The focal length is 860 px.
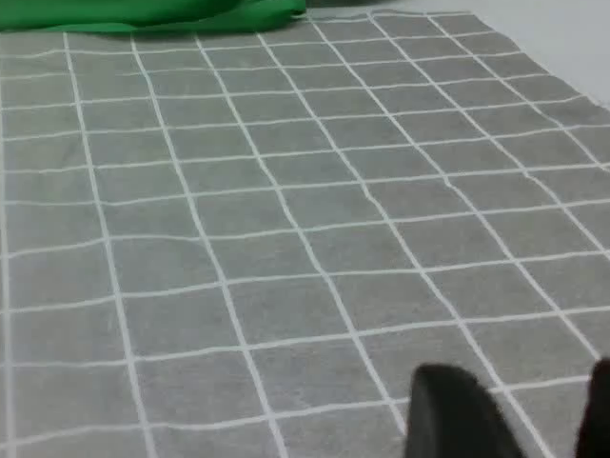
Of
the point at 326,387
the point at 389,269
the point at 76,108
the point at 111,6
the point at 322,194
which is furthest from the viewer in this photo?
the point at 111,6

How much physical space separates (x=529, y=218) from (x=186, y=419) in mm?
208

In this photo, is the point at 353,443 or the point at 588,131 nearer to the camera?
the point at 353,443

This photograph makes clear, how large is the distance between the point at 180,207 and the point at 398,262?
0.106 m

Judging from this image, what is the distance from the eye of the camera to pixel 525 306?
0.372 m

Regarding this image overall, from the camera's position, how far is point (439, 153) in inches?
18.69

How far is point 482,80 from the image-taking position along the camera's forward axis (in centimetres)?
55.9

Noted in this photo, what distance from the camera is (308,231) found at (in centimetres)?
40.3

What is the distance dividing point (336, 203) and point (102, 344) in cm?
14.6

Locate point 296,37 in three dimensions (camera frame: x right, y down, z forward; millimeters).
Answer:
(-6, -132, 594)

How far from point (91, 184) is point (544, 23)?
0.386 meters

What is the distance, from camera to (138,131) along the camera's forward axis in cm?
46.8

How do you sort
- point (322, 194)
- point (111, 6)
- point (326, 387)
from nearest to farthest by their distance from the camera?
point (326, 387) → point (322, 194) → point (111, 6)

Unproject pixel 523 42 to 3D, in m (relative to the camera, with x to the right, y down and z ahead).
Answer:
(0.152, -0.131, 0.619)

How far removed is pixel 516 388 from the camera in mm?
331

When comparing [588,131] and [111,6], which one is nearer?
[588,131]

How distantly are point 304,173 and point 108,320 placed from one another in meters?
0.147

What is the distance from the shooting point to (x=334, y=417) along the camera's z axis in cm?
30.9

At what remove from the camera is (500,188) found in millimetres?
451

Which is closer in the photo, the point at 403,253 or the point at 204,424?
the point at 204,424

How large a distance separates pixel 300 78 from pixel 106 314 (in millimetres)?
249

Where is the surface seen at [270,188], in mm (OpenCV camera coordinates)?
(-17, -21, 432)

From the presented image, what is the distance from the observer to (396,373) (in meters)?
0.331
